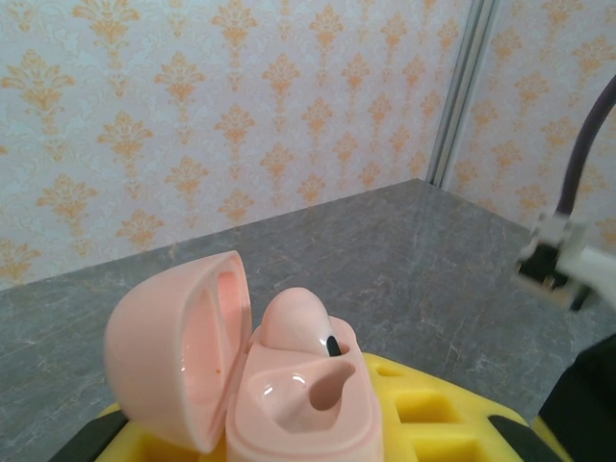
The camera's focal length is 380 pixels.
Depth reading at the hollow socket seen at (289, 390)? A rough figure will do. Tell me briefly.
The hollow socket seen at (289, 390) sits about 64 mm away.
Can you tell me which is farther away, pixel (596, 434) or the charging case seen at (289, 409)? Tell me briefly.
pixel (596, 434)
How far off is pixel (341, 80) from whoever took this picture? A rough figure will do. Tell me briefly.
590 mm, roughly.
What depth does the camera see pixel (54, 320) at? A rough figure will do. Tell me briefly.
That's 399 mm.
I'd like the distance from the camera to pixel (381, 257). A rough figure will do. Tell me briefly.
Pixel (381, 257) sits about 553 mm away.
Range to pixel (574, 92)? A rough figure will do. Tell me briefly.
That's 616 mm.
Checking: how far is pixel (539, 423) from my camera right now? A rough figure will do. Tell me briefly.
I'd say 205 mm.
